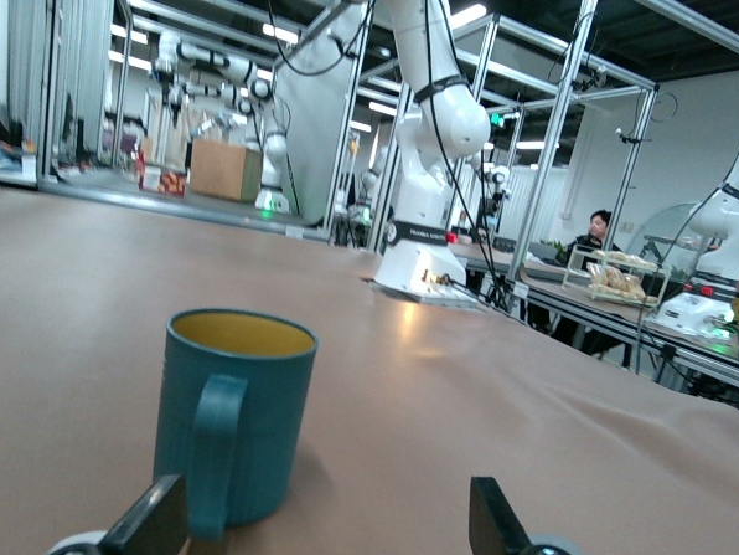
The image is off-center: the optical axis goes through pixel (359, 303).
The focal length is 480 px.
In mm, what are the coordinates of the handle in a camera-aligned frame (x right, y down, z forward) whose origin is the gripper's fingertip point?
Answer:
(-52, -12, 44)
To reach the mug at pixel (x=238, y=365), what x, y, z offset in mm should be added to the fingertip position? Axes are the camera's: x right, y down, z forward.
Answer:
(-47, -33, 63)
